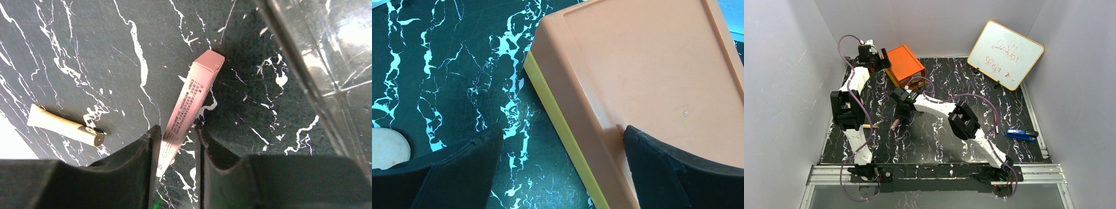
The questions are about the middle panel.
Approach-axis distance from fingertips to the peach disc near column 388, row 149, please.
A: 2 cm B: 3 cm
A
is the peach disc near column 388, row 149 left of the jaws
A: Yes B: No
A
